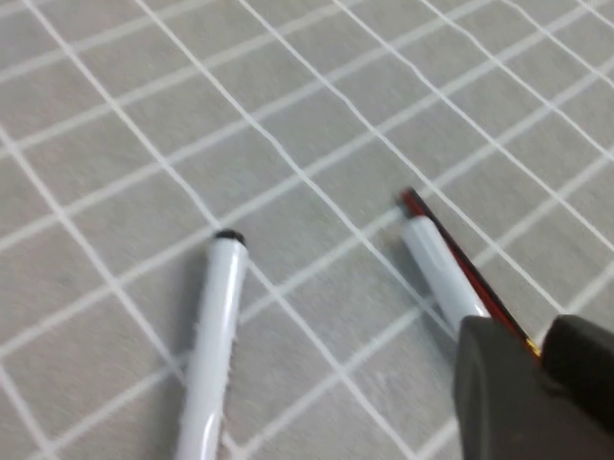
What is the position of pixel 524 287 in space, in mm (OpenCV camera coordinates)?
(96, 21, 252)

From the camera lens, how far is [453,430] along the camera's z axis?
215 millimetres

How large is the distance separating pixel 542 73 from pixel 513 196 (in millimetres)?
95

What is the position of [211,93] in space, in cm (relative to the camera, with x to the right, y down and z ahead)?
(-4.4, -7.1, 28.4)

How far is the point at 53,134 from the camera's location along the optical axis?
0.843ft

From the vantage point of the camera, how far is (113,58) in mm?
286

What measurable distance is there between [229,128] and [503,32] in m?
0.180

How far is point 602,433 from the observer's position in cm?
7.0

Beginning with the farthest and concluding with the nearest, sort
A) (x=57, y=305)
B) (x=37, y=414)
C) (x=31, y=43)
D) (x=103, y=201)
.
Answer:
(x=31, y=43) → (x=103, y=201) → (x=57, y=305) → (x=37, y=414)

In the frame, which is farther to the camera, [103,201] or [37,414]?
[103,201]

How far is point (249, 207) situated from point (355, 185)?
51 millimetres

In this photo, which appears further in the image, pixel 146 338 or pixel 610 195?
pixel 610 195

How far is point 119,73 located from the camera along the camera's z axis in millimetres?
281

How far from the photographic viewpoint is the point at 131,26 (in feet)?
0.982

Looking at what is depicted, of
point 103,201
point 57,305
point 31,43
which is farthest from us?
point 31,43

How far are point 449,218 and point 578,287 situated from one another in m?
0.062

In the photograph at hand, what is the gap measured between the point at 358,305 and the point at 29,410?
125mm

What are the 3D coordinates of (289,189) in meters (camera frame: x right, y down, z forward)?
(-0.005, -0.022, 0.261)

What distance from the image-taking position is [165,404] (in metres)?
0.204

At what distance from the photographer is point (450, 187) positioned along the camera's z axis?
27.6 cm

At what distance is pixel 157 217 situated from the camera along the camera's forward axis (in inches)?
9.58

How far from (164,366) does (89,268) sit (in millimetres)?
50

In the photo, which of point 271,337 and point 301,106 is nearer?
point 271,337
